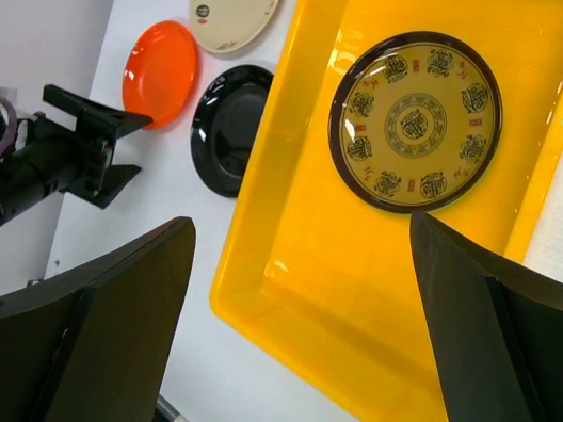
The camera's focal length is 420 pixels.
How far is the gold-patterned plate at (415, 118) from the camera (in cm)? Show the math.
Actual size ≈ 14.8 cm
Edge pixels: (385, 209), (444, 35)
Size in the image = √((444 − 385)² + (209 − 35)²) = 184 px
Distance = focal length × actual size / size in the image = 420 × 14.8 / 184 = 33.8 cm
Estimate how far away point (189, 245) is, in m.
0.143
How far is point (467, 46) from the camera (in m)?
0.319
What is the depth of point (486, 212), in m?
0.329
